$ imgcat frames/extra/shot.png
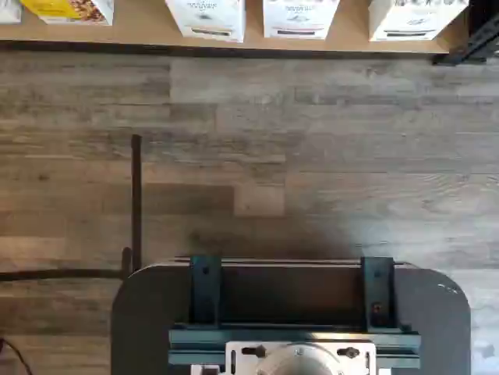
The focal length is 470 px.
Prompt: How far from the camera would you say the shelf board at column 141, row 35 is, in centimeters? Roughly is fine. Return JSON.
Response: {"estimate_cm": 93}

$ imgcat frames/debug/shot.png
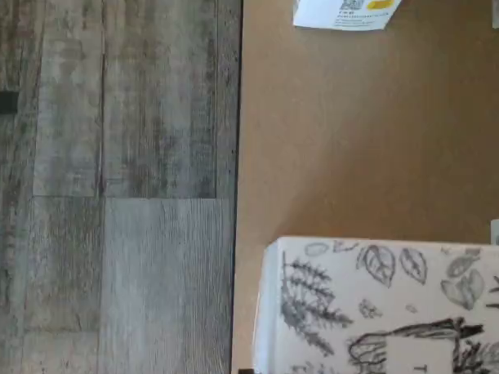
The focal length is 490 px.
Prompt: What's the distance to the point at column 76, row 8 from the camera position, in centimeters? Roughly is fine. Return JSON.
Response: {"estimate_cm": 39}

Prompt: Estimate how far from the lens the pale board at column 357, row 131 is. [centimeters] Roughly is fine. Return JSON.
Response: {"estimate_cm": 30}

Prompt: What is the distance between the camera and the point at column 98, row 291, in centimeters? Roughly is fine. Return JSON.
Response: {"estimate_cm": 36}

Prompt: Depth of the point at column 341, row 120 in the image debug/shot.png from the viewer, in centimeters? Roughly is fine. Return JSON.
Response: {"estimate_cm": 30}

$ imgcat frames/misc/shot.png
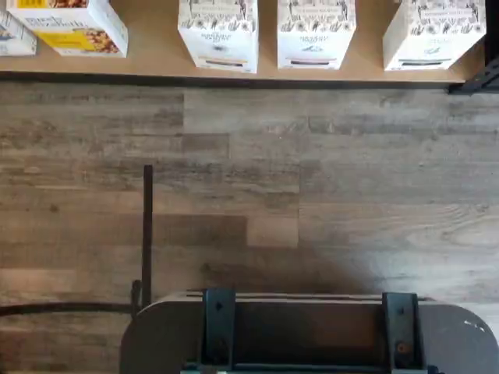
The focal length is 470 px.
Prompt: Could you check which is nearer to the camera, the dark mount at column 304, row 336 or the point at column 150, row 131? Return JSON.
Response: {"estimate": "dark mount at column 304, row 336"}

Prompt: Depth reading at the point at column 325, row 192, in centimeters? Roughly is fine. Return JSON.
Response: {"estimate_cm": 96}

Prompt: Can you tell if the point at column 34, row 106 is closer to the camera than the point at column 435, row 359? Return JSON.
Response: {"estimate": false}

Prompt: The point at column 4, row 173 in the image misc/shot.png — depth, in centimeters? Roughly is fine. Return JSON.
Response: {"estimate_cm": 100}

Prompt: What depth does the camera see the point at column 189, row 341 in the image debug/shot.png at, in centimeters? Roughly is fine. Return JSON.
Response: {"estimate_cm": 36}

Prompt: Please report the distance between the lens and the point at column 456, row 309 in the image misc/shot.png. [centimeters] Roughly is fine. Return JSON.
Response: {"estimate_cm": 62}

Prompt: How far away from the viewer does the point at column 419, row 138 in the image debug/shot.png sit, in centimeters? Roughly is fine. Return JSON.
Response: {"estimate_cm": 30}

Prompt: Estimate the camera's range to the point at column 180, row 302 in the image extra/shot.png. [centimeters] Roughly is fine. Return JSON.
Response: {"estimate_cm": 66}

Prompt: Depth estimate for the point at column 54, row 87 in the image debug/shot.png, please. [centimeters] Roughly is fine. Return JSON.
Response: {"estimate_cm": 38}

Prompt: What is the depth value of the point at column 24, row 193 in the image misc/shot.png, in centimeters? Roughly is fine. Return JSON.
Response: {"estimate_cm": 99}

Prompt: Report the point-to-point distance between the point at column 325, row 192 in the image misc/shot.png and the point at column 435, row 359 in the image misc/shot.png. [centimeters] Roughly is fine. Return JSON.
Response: {"estimate_cm": 42}

